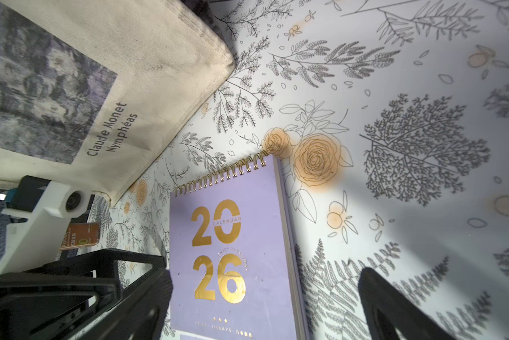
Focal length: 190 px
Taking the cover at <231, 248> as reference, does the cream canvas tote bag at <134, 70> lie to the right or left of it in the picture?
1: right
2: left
2
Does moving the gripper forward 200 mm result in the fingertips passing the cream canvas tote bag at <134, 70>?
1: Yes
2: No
1
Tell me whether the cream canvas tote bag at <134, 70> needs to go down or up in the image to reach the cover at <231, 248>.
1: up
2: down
2
